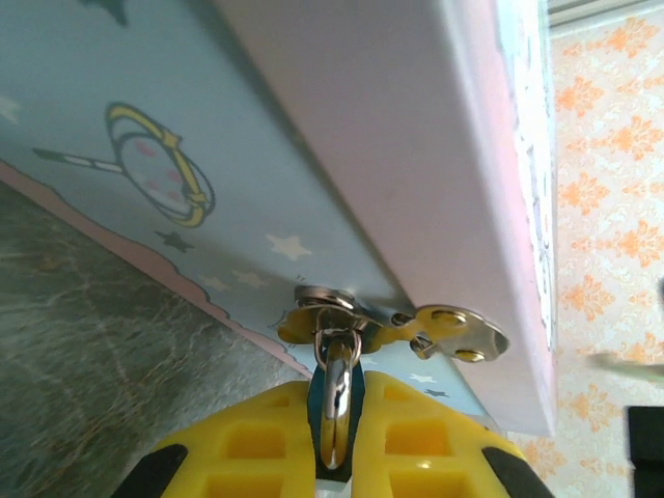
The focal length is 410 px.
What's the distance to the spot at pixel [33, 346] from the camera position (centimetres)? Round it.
Looks like 7 cm.

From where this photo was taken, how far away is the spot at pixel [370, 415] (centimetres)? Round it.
Estimated at 7 cm.

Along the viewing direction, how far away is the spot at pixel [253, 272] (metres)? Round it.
The spot at pixel [253, 272] sits about 0.08 m away.

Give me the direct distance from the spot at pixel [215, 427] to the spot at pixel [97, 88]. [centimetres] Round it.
It comes to 5 cm.

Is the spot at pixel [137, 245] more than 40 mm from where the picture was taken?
yes

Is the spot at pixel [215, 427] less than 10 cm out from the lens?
yes

